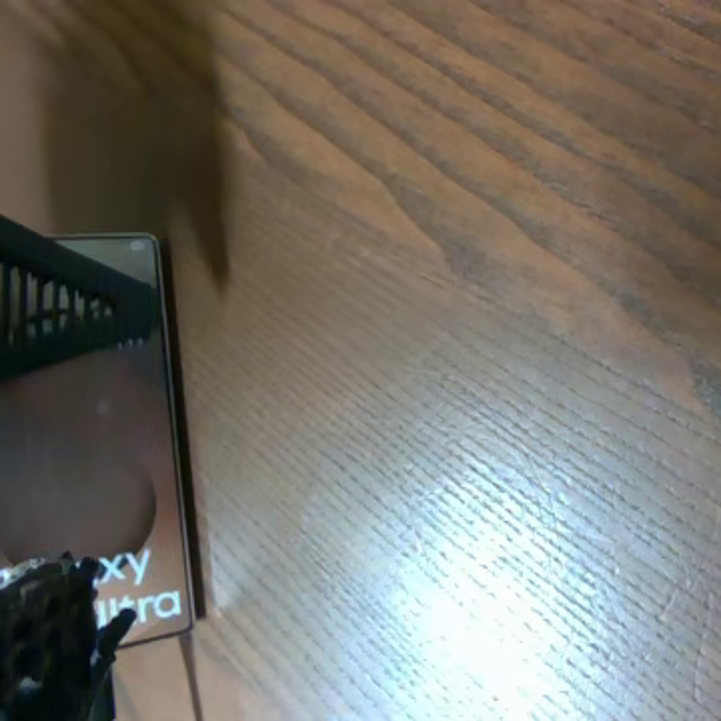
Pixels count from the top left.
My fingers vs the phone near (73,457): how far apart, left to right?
0.126 meters left

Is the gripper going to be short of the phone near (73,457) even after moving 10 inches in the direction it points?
no

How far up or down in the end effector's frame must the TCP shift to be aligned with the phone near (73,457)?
0.067 meters down

